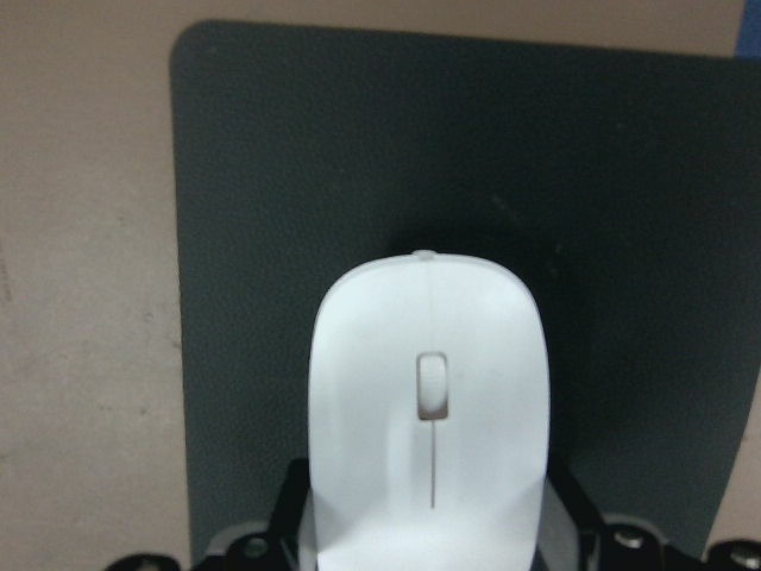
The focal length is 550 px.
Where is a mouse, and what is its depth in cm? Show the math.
Position in the image: (429, 371)
Endpoints: (308, 411), (548, 411)
Span in pixels = 548 - 308 = 240 px
Actual span ≈ 5.8 cm
Depth = focal length × actual span / span in pixels = 550 × 5.8 / 240 = 13.3 cm
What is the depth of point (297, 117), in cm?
13.3
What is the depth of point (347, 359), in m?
0.128
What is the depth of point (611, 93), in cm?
13.1
